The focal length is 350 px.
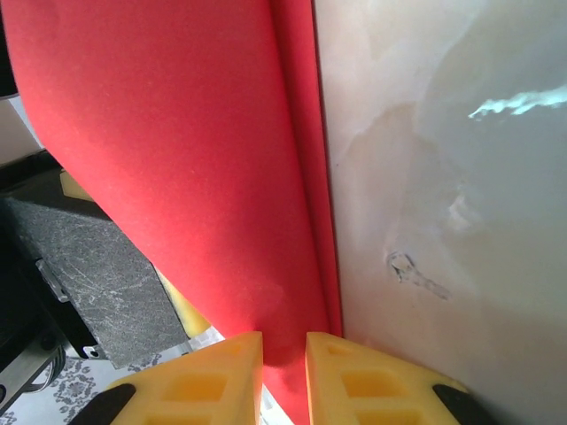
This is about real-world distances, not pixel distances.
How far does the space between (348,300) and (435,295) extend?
0.03 metres

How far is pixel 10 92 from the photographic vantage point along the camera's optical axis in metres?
0.10

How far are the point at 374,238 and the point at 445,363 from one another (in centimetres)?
2.6

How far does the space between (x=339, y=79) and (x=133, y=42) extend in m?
0.04

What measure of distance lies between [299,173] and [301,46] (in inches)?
1.01

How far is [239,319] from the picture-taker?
88 mm

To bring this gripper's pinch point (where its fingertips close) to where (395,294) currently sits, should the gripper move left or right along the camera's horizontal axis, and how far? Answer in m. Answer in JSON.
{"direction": "right", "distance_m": 0.022}

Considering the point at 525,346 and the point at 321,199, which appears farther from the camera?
the point at 321,199

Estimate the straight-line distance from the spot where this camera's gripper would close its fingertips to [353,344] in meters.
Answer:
0.02

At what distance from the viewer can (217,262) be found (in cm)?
8.2

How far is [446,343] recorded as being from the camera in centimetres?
6.2

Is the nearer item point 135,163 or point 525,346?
point 525,346

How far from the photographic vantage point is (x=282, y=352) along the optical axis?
9.1cm

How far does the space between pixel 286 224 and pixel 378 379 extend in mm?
37

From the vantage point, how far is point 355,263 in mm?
79

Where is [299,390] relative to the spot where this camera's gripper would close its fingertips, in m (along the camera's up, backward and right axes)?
(-0.014, -0.005, 0.004)

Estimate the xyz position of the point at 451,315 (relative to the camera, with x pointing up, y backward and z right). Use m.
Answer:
(-0.017, -0.059, 0.029)

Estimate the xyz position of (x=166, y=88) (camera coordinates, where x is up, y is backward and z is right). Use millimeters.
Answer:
(25, -69, -23)

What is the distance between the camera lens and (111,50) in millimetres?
66

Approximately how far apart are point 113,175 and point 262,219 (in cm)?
3.4

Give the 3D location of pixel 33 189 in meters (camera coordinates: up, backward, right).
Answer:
(0.008, -0.099, -0.072)

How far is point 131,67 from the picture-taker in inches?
2.65

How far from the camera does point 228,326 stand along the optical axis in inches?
3.55
